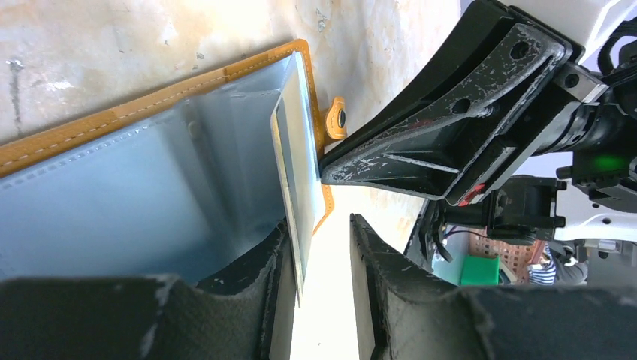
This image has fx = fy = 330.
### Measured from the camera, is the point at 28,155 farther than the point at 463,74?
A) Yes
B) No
B) No

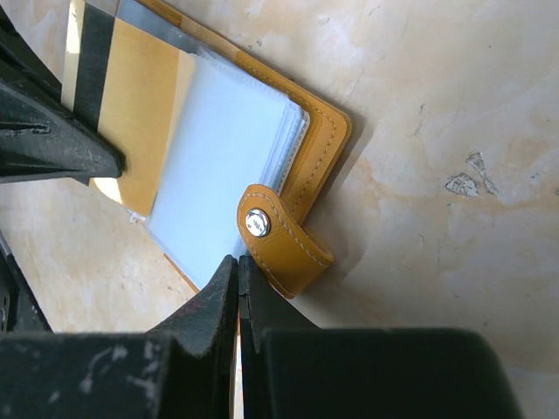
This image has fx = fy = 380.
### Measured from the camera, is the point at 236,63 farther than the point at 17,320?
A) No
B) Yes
A) No

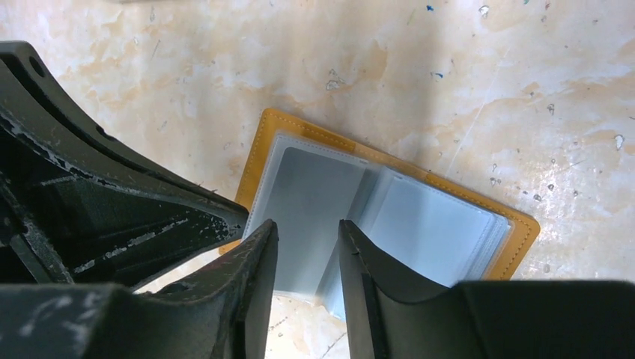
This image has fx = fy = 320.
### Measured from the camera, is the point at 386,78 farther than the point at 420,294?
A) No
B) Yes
B) Yes

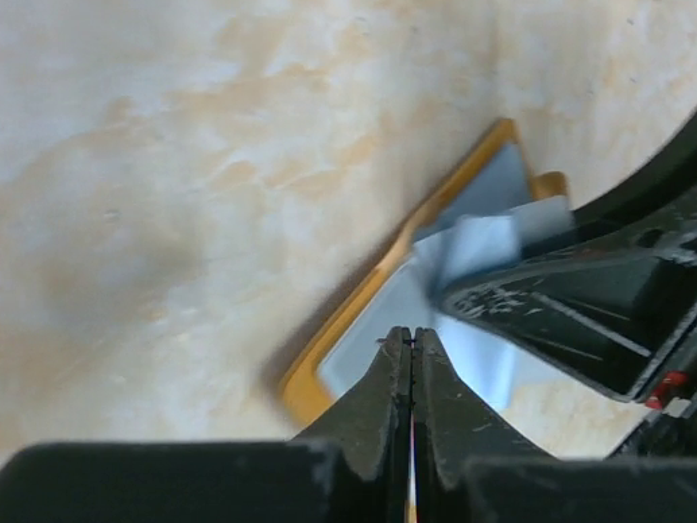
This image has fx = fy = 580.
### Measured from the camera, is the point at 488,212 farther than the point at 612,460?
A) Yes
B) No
A) Yes

